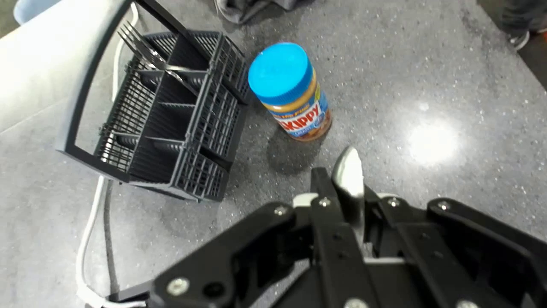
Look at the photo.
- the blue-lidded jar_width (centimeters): 6
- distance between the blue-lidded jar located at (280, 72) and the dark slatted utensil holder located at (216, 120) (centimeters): 13
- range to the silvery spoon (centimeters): 16
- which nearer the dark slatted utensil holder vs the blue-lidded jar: blue-lidded jar
